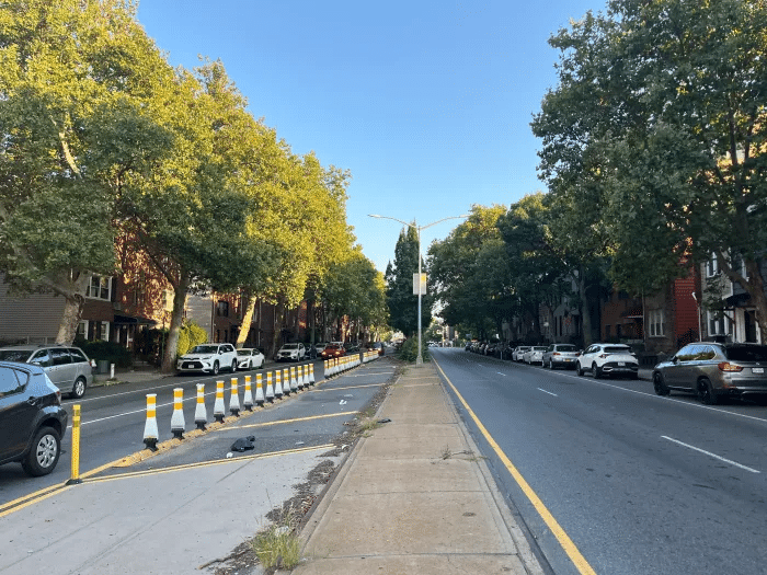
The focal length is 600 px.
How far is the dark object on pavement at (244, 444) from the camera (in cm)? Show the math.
Edges: (230, 447), (254, 441)
True size: about 39.4 cm
Size in pixels = sqrt((254 - 230)^2 + (447 - 441)^2) = 25 px
Depth = focal length * true size / size in pixels = 600 * 39.4 / 25 = 945.6 cm
